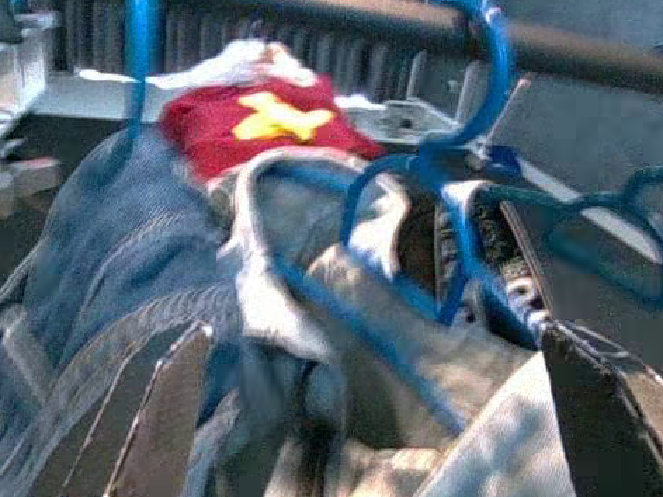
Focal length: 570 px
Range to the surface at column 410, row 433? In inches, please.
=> I'd say 8.9 inches.
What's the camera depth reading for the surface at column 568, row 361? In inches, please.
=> I'd estimate 3.7 inches.
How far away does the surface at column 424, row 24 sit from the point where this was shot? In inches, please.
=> It's roughly 8.8 inches from the lens.
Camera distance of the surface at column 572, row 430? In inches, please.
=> Depth: 4.1 inches.
